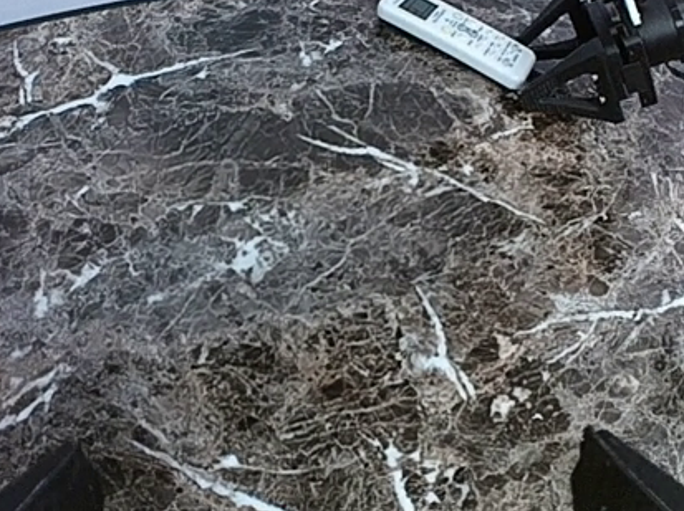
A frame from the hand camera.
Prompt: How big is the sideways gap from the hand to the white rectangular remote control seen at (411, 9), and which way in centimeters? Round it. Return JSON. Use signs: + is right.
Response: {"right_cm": 6}

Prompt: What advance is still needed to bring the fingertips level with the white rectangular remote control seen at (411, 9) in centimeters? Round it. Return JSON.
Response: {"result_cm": 39}

